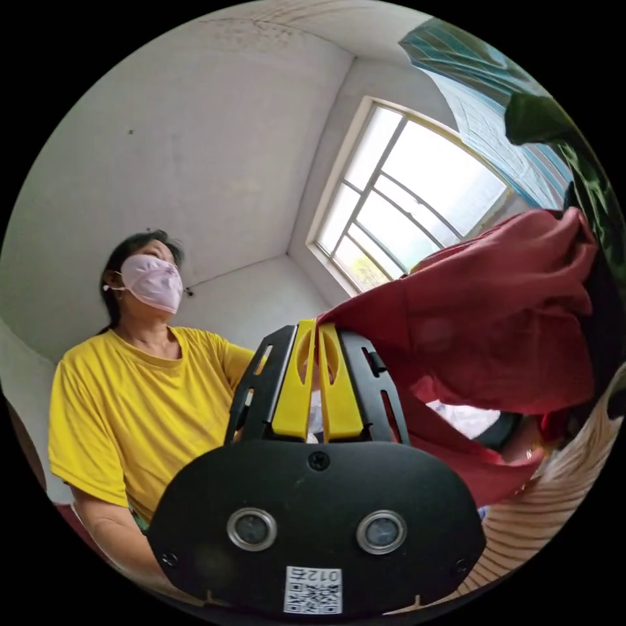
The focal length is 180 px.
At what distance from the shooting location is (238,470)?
0.040 meters

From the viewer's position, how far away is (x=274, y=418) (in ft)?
0.203

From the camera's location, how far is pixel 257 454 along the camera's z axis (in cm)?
4.5

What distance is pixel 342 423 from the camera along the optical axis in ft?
0.199

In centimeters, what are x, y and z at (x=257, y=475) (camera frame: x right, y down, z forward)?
(-1.6, 4.4, 3.9)

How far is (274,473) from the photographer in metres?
0.040

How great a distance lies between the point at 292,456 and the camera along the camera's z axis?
0.045m

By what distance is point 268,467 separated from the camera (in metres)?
0.042

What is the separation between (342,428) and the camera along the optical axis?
5.9 centimetres

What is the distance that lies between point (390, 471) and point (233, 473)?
0.046 metres

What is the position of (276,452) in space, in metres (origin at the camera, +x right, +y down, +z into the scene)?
(-0.011, 0.040, 0.046)

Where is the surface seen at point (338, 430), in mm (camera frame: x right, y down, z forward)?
(9, 40, 59)

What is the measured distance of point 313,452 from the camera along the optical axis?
4.6 cm

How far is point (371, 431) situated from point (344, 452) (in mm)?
16
